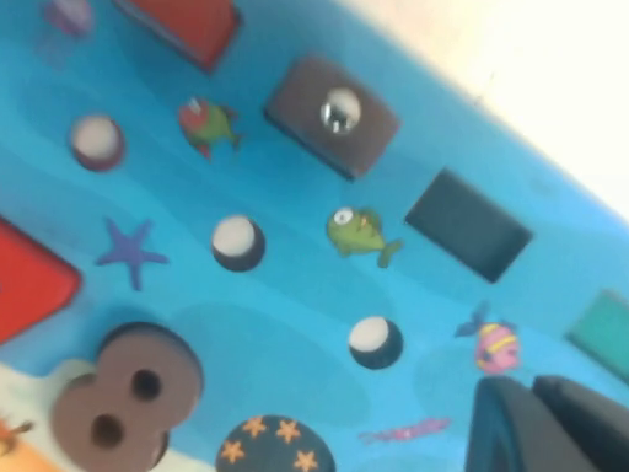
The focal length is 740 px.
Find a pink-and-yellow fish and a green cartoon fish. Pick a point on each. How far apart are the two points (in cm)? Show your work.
Pink-and-yellow fish: pixel (498, 347), depth: about 18.5 cm
Green cartoon fish: pixel (353, 228), depth: about 18.2 cm
Offset in the image plane: about 4.7 cm
Depth offset = 18.5 - 18.2 = 0.3 cm
Total distance = sqrt(offset in the image plane^2 + depth offset^2) = sqrt(4.7^2 + 0.3^2) = 4.7 cm
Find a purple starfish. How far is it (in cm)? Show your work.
Location: (127, 251)
Edge pixels: (112, 248), (167, 261)
Apparent span = sqrt((167 - 112)^2 + (261 - 248)^2) = 57 px
Actual span: about 1.4 cm
Depth = focal length * actual span / apparent span = 740 * 1.4 / 57 = 18.2 cm
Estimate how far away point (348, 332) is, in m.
0.19
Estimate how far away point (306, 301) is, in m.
0.19
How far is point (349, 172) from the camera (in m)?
0.18
